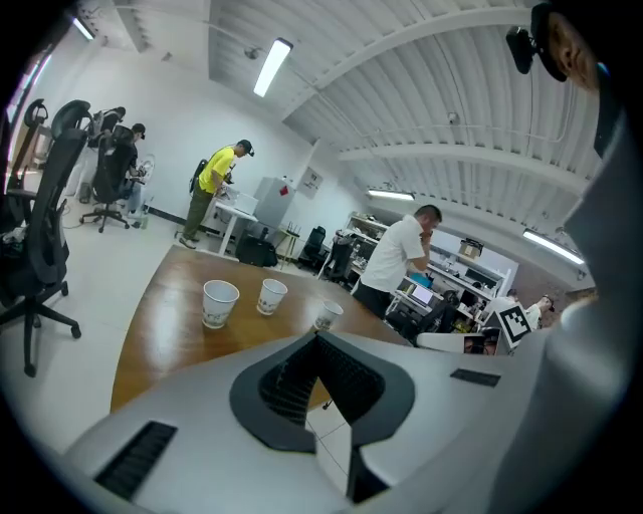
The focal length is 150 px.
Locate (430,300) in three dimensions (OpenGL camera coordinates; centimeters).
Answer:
(200.5, -86.1, -228.1)

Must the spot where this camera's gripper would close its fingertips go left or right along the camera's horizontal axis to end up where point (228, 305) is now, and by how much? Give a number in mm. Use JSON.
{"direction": "left", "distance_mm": 191}

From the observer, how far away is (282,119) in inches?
95.28

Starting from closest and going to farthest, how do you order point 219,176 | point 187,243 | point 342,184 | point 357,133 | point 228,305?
point 228,305
point 219,176
point 187,243
point 357,133
point 342,184

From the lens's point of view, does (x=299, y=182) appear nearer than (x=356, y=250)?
Yes

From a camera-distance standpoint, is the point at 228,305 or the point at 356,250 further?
the point at 356,250

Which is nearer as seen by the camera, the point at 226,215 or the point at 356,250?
the point at 226,215

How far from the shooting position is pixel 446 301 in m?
1.523

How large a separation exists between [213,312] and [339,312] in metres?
0.360

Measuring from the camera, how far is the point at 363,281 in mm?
1092

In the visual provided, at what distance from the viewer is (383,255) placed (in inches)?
39.82

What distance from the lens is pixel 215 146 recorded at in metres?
2.050

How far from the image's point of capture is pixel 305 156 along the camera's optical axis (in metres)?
3.050

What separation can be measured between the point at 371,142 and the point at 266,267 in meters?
3.064

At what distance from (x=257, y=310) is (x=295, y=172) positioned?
129.47 inches

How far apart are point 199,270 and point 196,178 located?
1.993m

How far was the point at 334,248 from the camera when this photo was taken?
9.317ft

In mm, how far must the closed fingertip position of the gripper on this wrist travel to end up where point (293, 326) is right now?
370

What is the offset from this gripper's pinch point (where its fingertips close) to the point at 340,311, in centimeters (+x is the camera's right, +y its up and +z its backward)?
(6.3, -14.1, -36.4)

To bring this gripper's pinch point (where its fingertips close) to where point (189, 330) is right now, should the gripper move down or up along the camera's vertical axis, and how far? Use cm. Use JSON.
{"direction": "down", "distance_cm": 10.5}

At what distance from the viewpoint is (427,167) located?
2187 millimetres

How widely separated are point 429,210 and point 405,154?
1.718 meters

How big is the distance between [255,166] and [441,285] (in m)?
5.386

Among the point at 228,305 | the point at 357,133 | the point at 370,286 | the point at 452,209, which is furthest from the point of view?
the point at 452,209

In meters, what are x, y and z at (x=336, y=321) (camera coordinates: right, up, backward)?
(0.071, -0.278, -0.574)

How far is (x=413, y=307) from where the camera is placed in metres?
2.263

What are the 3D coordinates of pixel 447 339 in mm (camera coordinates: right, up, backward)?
(187, -127, -162)
